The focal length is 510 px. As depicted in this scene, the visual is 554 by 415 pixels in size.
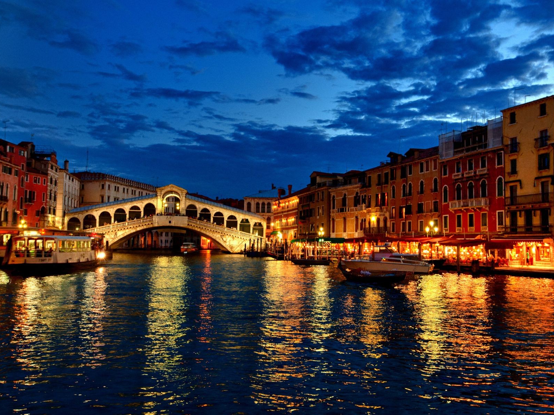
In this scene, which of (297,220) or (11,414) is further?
(297,220)

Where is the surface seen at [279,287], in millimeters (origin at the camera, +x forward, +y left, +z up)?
(25723, -155, -4087)

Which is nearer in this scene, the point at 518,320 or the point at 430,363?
the point at 430,363

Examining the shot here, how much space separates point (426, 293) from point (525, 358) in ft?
39.4

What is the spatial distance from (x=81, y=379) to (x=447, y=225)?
36000 mm

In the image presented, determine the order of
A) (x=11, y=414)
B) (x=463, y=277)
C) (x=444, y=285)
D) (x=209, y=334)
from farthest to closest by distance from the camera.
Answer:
(x=463, y=277) → (x=444, y=285) → (x=209, y=334) → (x=11, y=414)

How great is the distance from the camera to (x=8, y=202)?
50660mm

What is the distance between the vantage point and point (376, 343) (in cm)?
1252

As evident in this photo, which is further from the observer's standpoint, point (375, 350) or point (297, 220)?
point (297, 220)

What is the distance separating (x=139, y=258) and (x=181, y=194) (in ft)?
60.0

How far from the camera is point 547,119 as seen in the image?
32624 millimetres

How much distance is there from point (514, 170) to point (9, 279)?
3260 centimetres

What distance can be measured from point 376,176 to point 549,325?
3742 cm

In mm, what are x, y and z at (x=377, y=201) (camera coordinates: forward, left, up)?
(50945, -10167, 573)

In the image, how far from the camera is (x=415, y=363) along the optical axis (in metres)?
10.7

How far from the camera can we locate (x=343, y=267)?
2989 centimetres

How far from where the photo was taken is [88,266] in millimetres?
38278

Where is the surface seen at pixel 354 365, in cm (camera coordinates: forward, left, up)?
(1049, -161, -328)

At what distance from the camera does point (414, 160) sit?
150ft

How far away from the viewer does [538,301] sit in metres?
19.7

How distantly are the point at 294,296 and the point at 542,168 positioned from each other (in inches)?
825

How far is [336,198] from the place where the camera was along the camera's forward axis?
58936mm

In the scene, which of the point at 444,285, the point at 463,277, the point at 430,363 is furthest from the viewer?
the point at 463,277
